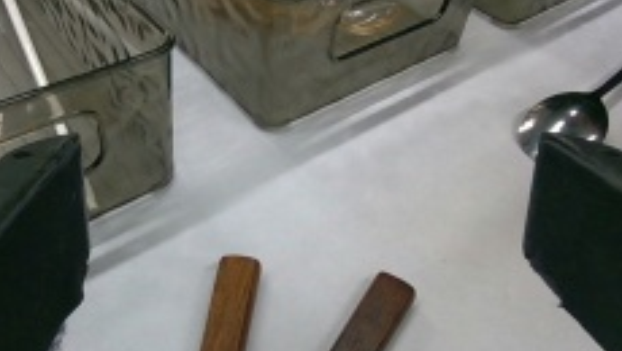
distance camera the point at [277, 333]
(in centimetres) 22 cm
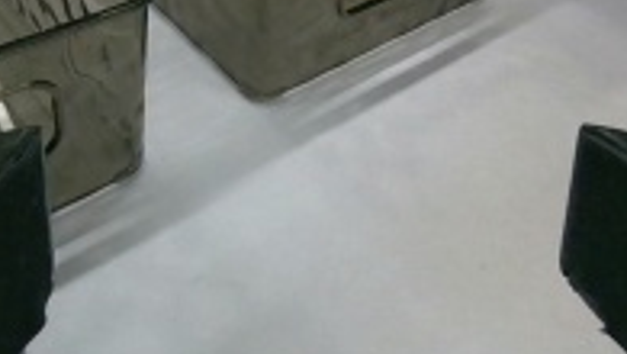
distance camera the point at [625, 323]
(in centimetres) 9 cm
